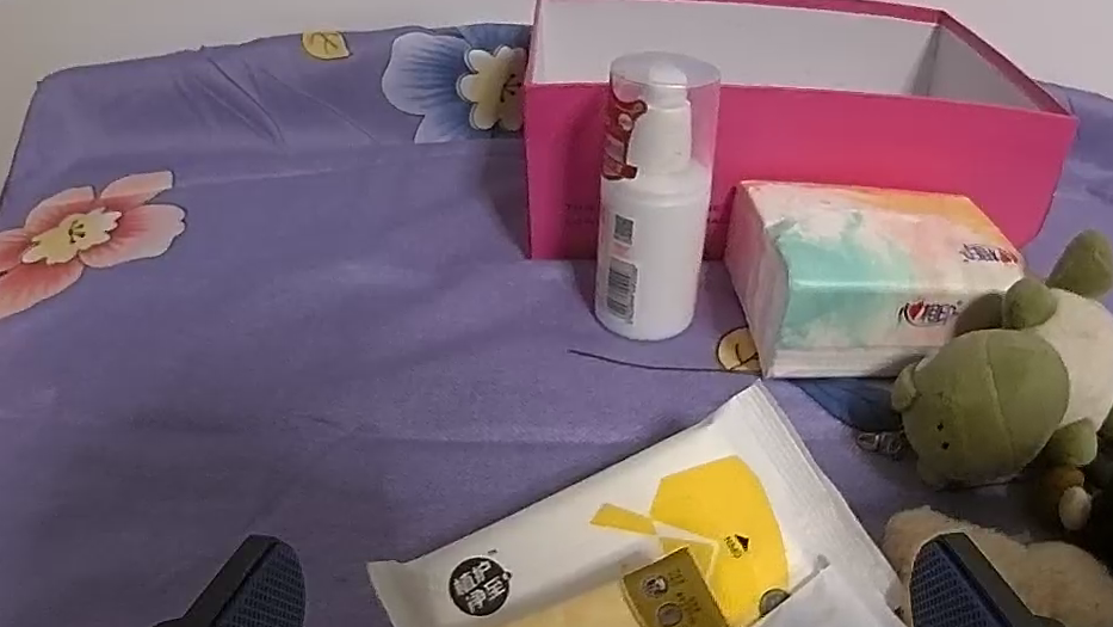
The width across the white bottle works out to 0.041 metres.
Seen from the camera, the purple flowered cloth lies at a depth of 0.280 metres.
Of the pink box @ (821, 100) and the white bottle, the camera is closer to the white bottle.
